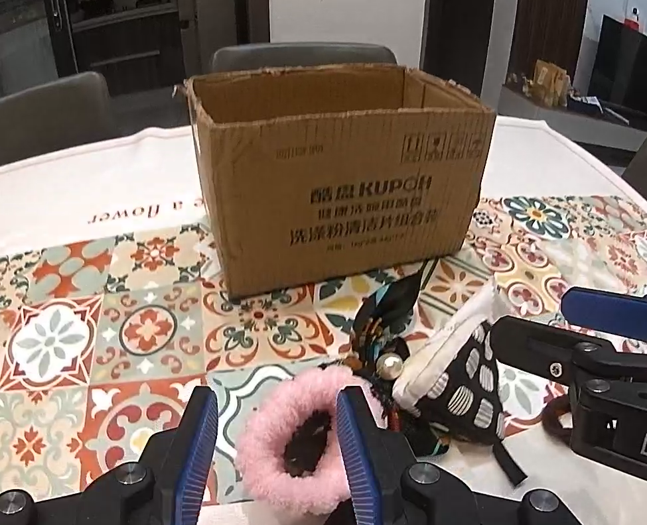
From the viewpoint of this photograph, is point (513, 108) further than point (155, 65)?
No

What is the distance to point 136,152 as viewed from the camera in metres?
0.556

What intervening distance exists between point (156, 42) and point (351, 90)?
3.127 metres

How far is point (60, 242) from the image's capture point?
388 millimetres

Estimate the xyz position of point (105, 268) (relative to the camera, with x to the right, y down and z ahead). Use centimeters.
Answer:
(-21.2, 0.3, 35.9)

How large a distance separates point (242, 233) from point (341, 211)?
3.01 inches

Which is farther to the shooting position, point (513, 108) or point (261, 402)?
point (513, 108)

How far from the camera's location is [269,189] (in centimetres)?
27.4

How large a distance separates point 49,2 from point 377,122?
1493mm

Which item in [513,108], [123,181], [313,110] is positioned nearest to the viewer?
[313,110]

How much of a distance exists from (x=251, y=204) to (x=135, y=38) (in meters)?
3.296

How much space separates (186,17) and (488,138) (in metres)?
1.526

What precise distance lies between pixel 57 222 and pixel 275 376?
13.52 inches

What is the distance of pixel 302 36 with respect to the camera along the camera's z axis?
131.1 cm

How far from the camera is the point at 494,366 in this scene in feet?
0.845

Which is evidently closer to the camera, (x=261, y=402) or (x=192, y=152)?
(x=261, y=402)

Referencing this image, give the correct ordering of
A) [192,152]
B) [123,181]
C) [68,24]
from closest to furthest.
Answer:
[123,181] < [192,152] < [68,24]

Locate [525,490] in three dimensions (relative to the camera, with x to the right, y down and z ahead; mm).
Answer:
(141, 147, 219)

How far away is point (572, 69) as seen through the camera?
2396 millimetres

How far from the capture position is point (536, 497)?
66 mm

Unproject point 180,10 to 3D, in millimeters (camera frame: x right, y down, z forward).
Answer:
(-536, -1031, 1345)

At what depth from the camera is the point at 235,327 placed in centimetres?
31.4

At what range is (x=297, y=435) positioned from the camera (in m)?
0.214
